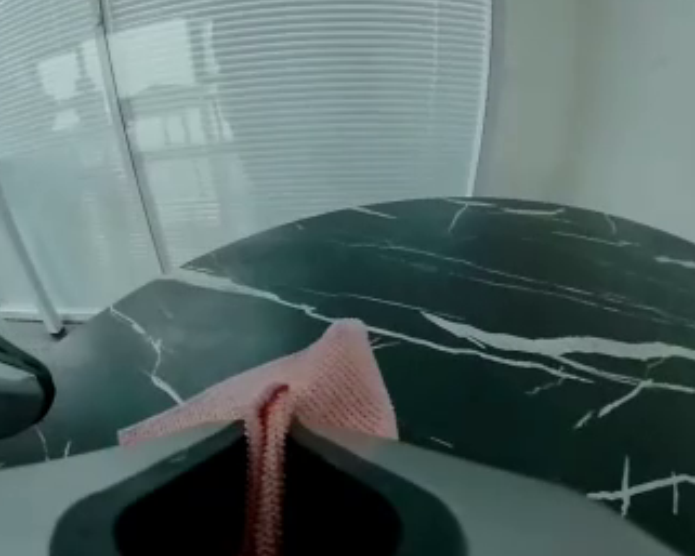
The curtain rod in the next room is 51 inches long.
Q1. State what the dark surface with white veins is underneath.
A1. The dark veined tabletop is underneath the pink cloth and the gripper.

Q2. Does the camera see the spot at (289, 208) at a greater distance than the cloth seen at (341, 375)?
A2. Yep

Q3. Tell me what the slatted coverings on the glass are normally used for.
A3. Blinds are normally used to control light and give privacy.

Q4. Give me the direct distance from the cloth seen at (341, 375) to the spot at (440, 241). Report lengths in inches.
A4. distance from the cloth seen at (341, 375) to the spot at (440, 241) is roughly 8.0 inches

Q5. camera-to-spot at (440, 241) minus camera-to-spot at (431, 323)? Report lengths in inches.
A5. The depth gap between the spot at (431, 323) and the farther spot at (440, 241) is 3.4 inches.

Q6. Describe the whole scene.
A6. A gripper at the bottom of the view is holding a pink textured cloth over a dark, marble-patterned table with a curved edge. Behind the table are glass panels with white horizontal blinds and bright reflections, with a plain pale wall to the right.

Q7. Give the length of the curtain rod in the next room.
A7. 51 inches

